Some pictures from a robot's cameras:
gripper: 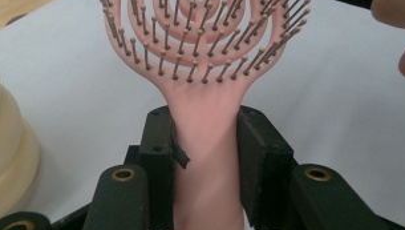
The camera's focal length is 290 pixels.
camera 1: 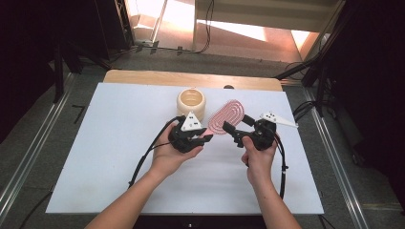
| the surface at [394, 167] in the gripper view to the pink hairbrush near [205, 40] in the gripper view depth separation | 0.153 m. |
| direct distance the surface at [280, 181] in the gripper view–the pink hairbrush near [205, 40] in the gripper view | 0.044 m. |
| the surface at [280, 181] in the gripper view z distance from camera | 0.069 m. |
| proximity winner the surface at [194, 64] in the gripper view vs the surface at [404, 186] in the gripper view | The surface at [194, 64] in the gripper view. |
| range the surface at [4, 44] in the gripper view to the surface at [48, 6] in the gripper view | 0.083 m. |
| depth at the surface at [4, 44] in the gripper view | 0.295 m. |
